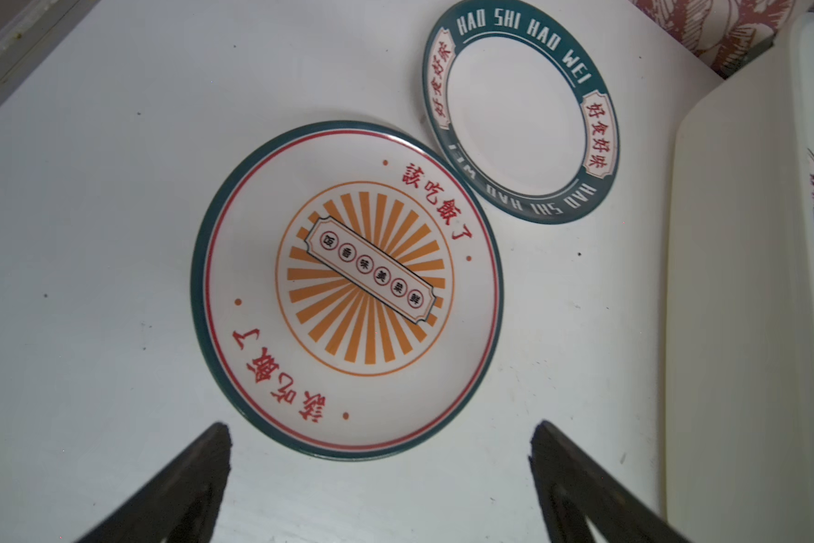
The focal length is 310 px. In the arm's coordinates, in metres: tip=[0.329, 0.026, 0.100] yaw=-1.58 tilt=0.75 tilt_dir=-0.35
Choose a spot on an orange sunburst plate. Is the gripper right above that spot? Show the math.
Orange sunburst plate: at (345, 286)
Spot straight below the gripper: (331, 394)
Gap right in the picture ≈ 0.007 m
Gap up in the picture ≈ 0.057 m
Picture right, in the arm's axes = (cos(yaw), sin(yaw)) = (cos(-1.58), sin(-1.58)) = (-0.009, -1.000)
Picture up, in the arm's axes = (-sin(yaw), cos(yaw)) = (1.000, -0.009)
Move = gap right × picture right + gap up × picture up = 0.007 × (-0.009, -1.000) + 0.057 × (1.000, -0.009) = (0.057, -0.008) m
Goal = tip + move = (0.329, 0.026) + (0.057, -0.008) = (0.386, 0.018) m
Distance to move = √(0.057² + (-0.008)²) = 0.058 m
Lined up (within 0.02 m)? 0.058 ≥ 0.02, so no
